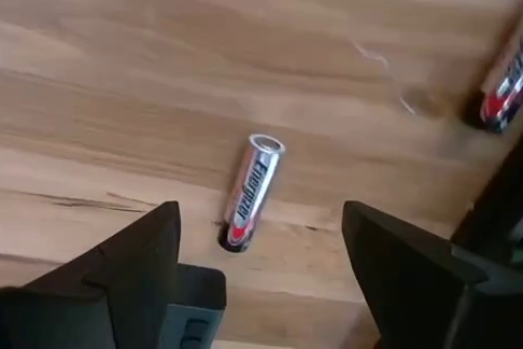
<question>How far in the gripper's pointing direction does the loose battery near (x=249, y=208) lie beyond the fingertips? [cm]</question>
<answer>Something like 3.2 cm.</answer>
